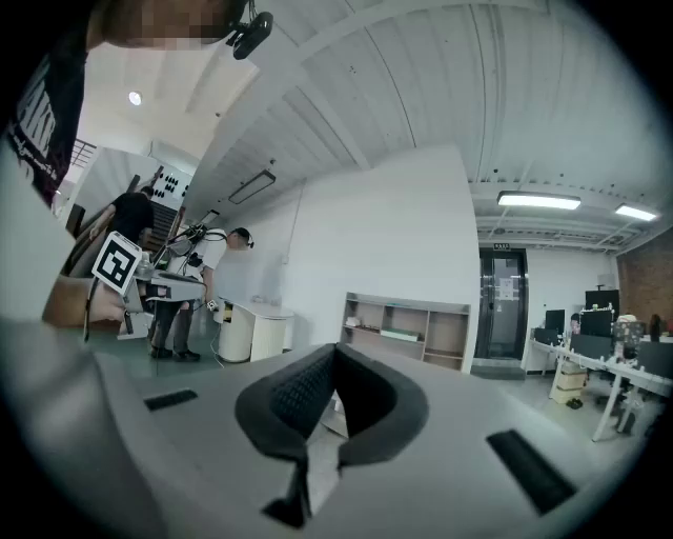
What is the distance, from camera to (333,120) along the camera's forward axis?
1.039 metres

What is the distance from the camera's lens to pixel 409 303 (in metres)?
1.094

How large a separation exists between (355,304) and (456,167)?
1.521 meters

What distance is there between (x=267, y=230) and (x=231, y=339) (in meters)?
1.676

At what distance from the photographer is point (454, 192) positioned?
3.473ft

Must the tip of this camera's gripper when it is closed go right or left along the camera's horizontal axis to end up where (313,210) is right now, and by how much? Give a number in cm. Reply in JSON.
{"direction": "left", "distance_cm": 27.9}

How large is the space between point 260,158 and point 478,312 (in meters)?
2.797

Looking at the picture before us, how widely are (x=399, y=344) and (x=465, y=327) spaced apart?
0.476 meters

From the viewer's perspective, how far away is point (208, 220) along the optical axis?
3.157 m

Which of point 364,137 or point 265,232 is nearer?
point 364,137

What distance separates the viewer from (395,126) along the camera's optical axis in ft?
3.868

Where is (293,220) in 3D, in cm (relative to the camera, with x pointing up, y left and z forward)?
(63.9, 58.4, 206.7)

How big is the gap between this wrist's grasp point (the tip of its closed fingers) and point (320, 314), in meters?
1.460

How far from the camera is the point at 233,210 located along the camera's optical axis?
3235 mm

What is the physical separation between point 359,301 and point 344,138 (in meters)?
1.446

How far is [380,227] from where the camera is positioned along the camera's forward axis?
1361 mm

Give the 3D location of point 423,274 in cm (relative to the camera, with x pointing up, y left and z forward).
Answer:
(-4.9, -63.8, 109.0)

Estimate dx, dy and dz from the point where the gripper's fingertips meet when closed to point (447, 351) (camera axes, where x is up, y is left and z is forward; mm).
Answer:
(-509, -751, 765)

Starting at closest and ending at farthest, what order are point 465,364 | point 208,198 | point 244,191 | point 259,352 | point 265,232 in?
point 465,364 → point 259,352 → point 244,191 → point 265,232 → point 208,198

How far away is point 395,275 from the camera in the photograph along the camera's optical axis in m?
1.201

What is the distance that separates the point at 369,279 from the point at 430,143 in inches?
60.41

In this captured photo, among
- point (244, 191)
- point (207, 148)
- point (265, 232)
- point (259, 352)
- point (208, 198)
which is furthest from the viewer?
point (208, 198)

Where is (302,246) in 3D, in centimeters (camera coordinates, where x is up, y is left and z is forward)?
(24.7, 41.1, 185.1)

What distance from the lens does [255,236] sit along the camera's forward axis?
2.604 meters

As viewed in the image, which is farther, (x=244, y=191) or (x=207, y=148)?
(x=244, y=191)

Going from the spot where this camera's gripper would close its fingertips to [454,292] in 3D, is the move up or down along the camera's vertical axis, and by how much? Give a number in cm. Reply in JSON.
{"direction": "down", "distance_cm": 11.6}

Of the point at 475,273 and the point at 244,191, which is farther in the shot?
the point at 244,191
